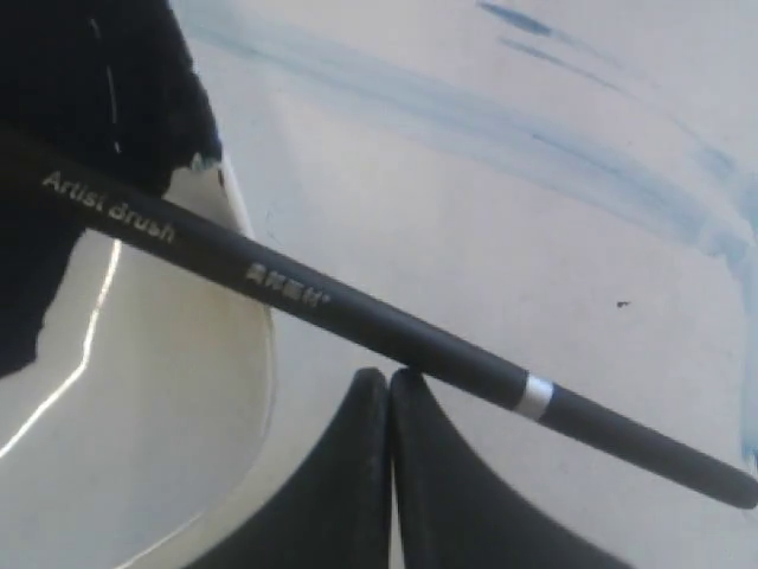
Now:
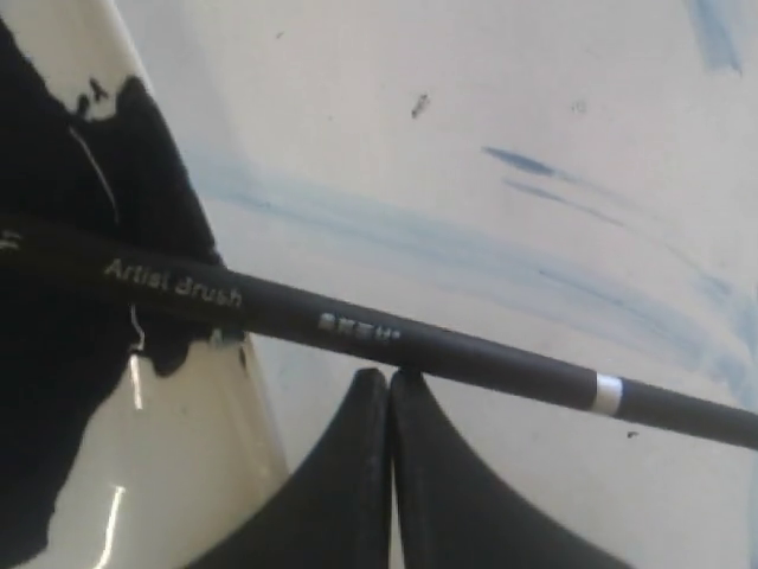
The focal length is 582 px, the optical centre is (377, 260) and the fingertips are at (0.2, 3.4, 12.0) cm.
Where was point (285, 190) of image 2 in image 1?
[274, 36]
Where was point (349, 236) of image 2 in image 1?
[339, 87]
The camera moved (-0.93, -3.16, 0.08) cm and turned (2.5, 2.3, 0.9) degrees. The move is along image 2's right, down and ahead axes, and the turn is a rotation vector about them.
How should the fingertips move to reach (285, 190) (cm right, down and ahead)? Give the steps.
Match in image 1: (274, 36)
Lens distortion: small
Corrected for the turn = (274, 36) rotated by (-2.5, -2.3, -0.9) degrees = (248, 65)
Shift in y = 65 - 190 = -125 px
Pixels from centre = 65 - 260 = -195 px
Depth = (focal length * move down - pixels from centre * move ahead) / shift = (582 * (-3.16) - (-195) * 0.08) / (-125) = (-1839.12 - (-15.6)) / (-125) = -1823.52 / (-125) = 14.6 cm
Right of the camera = (x - centre x) * depth / focal length = (285 - 377) * 14.6 / 582 = -2.3 cm
Down from the camera = (y - centre y) * depth / focal length = (190 - 260) * 14.6 / 582 = -1.8 cm
From the fingertips = (right, down, depth) - fingertips = (-2.3, -1.8, 14.6) - (0.2, 3.4, 12.0) = (-2.5, -5.2, 2.6) cm
Between the fingers? no
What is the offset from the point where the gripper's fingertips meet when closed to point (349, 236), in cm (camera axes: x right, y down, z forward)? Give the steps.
Match in image 1: (339, 87)
Lens distortion: small
Corrected for the turn = (339, 87) rotated by (-2.5, -2.3, -0.9) degrees = (314, 115)
Shift in y = 115 - 236 = -121 px
Pixels from centre = 115 - 260 = -145 px
Depth = (focal length * move down - pixels from centre * move ahead) / shift = (582 * (-3.16) - (-145) * 0.08) / (-121) = (-1839.12 - (-11.6)) / (-121) = -1827.52 / (-121) = 15.1 cm
Right of the camera = (x - centre x) * depth / focal length = (349 - 377) * 15.1 / 582 = -0.7 cm
Down from the camera = (y - centre y) * depth / focal length = (236 - 260) * 15.1 / 582 = -0.6 cm
From the fingertips = (right, down, depth) - fingertips = (-0.7, -0.6, 15.1) - (0.2, 3.4, 12.0) = (-0.9, -4.0, 3.1) cm
Between the fingers? no
